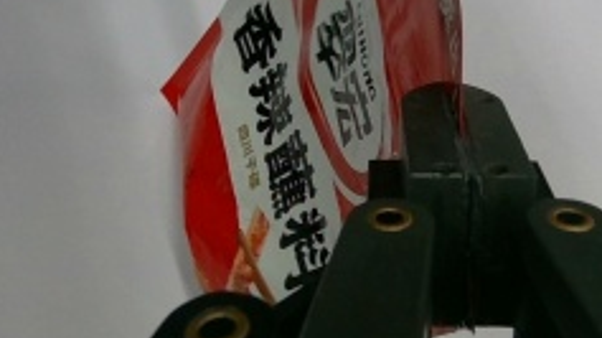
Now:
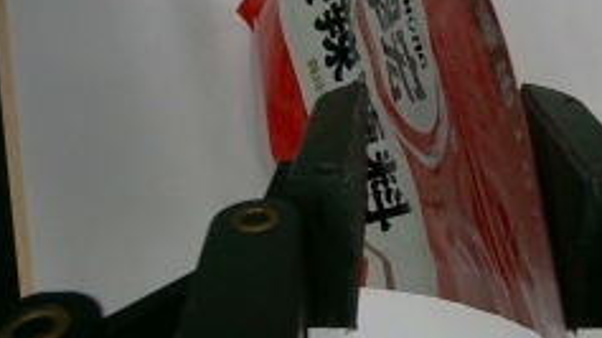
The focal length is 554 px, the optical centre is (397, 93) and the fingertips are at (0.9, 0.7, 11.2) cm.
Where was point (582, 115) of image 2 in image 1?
[496, 115]
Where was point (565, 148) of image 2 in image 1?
[464, 149]
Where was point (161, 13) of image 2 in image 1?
[79, 104]
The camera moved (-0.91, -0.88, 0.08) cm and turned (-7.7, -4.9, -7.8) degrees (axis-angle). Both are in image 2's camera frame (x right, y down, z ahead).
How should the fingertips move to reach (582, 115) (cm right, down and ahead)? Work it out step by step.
In image 1: (496, 115)
Lens distortion: small
Without the rotation = (496, 115) rotated by (7.7, 4.9, 7.8) degrees = (547, 57)
Disparity in y = 57 - 115 = -58 px
Pixels from centre = 57 - 93 = -36 px
Depth = (focal length * move down - pixels from centre * move ahead) / disparity = (554 * (-0.88) - (-36) * 0.08) / (-58) = (-487.52 - (-2.88)) / (-58) = -484.64 / (-58) = 8.4 cm
Right of the camera = (x - centre x) * depth / focal length = (582 - 397) * 8.4 / 554 = 2.8 cm
Down from the camera = (y - centre y) * depth / focal length = (115 - 93) * 8.4 / 554 = 0.3 cm
Offset = (right, down, depth) - fingertips = (2.8, 0.3, 8.4) - (0.9, 0.7, 11.2) = (1.9, -0.4, -2.8) cm
Would the fingertips close on that exact spot? maybe
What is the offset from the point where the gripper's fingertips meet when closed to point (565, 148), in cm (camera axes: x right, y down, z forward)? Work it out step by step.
In image 1: (464, 149)
Lens distortion: small
Without the rotation = (464, 149) rotated by (7.7, 4.9, 7.8) degrees = (509, 87)
Disparity in y = 87 - 148 = -61 px
Pixels from centre = 87 - 93 = -6 px
Depth = (focal length * move down - pixels from centre * move ahead) / disparity = (554 * (-0.88) - (-6) * 0.08) / (-61) = (-487.52 - (-0.48)) / (-61) = -487.04 / (-61) = 8.0 cm
Right of the camera = (x - centre x) * depth / focal length = (565 - 397) * 8.0 / 554 = 2.4 cm
Down from the camera = (y - centre y) * depth / focal length = (148 - 93) * 8.0 / 554 = 0.8 cm
Offset = (right, down, depth) - fingertips = (2.4, 0.8, 8.0) - (0.9, 0.7, 11.2) = (1.5, 0.1, -3.2) cm
Would the fingertips close on that exact spot? maybe
